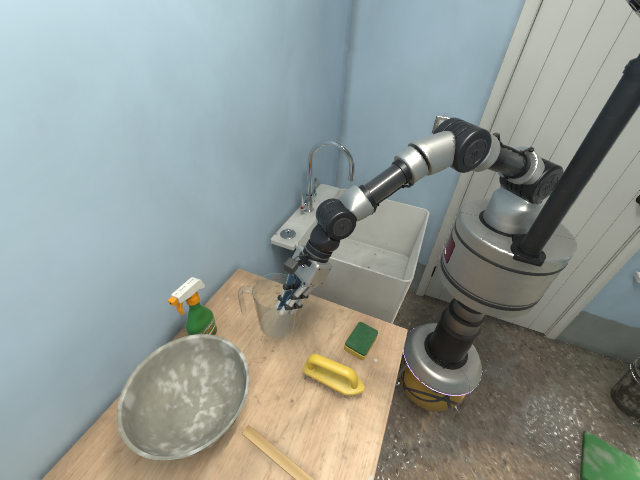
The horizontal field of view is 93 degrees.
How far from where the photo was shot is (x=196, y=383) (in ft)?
2.490

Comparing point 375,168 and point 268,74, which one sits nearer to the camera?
point 268,74

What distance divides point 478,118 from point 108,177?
1530 mm

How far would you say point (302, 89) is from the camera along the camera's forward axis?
1175mm

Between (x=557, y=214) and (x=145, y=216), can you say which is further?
(x=557, y=214)

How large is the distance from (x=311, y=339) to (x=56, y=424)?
583 mm

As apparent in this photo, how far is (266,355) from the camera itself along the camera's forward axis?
2.755 ft

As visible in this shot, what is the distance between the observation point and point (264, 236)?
1.230 m

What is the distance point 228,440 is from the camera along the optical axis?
0.676m

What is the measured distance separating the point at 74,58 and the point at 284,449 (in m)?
0.825

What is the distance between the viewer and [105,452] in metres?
0.647

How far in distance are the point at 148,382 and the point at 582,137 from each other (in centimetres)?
185.8

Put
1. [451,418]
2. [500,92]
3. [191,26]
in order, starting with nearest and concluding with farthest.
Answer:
[191,26], [500,92], [451,418]

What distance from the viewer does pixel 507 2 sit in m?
1.190

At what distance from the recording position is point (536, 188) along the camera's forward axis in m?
0.821

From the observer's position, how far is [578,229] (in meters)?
1.554

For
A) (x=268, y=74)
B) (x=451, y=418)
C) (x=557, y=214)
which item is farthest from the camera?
(x=451, y=418)

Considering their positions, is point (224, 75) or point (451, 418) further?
point (451, 418)

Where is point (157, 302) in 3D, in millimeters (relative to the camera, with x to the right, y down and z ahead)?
(-416, 160, 772)

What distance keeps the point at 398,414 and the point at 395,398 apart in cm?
7.9

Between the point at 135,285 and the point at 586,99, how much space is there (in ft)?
5.840

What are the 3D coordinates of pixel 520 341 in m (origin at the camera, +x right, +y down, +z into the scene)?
(1.296, 0.656, 1.949)

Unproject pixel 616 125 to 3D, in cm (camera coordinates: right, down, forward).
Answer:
(60.5, -23.4, 61.6)
